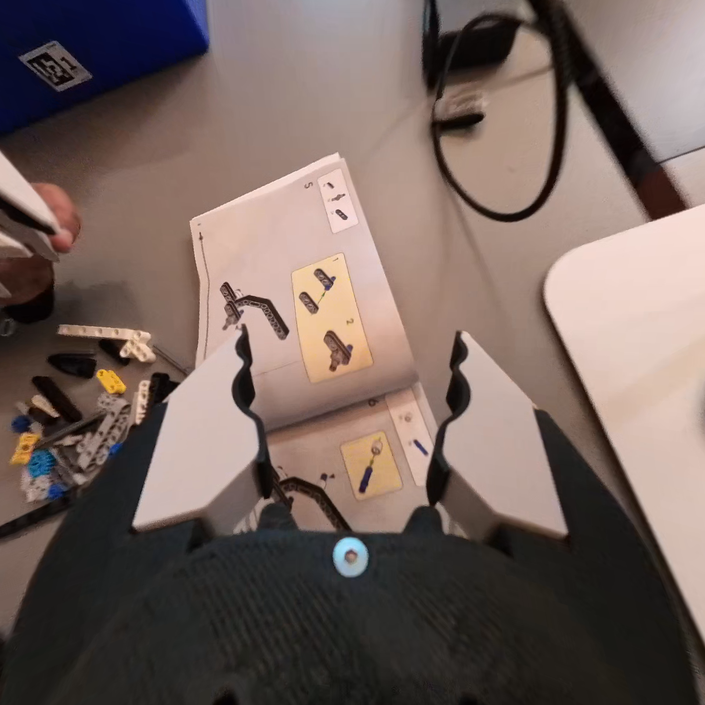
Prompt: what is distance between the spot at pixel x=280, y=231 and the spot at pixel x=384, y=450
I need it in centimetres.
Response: Approximately 16.5 cm

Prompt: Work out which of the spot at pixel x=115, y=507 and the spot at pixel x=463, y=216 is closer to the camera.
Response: The spot at pixel x=115, y=507

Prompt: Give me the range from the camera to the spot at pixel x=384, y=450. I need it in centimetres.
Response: Approximately 17.1 cm

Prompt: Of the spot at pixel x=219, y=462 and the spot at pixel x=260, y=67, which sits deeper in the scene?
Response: The spot at pixel x=260, y=67

